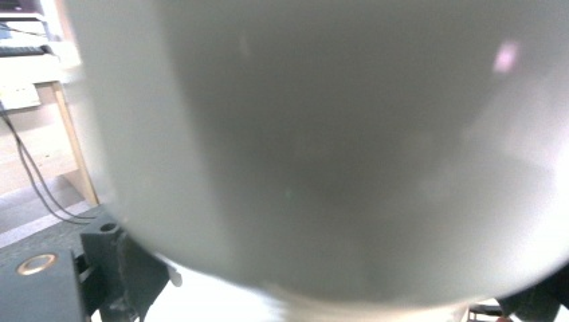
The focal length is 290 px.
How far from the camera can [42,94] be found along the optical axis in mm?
1185

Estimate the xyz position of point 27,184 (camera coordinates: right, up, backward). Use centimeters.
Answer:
(-113.6, -10.2, -127.6)

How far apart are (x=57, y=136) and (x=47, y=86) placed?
0.22 m

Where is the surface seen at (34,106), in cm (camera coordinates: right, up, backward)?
(-101.7, 22.2, -117.3)

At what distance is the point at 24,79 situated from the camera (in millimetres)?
1110

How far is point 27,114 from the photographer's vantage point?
46.18 inches

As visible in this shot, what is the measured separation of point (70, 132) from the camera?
4.326 feet

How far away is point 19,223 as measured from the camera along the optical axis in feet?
4.52

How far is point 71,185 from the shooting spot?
1564mm

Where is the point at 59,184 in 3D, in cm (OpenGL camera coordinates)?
(-120.7, -12.5, -155.0)

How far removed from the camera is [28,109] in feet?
3.84

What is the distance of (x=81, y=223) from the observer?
1395mm

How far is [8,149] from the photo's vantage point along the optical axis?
3.862 ft
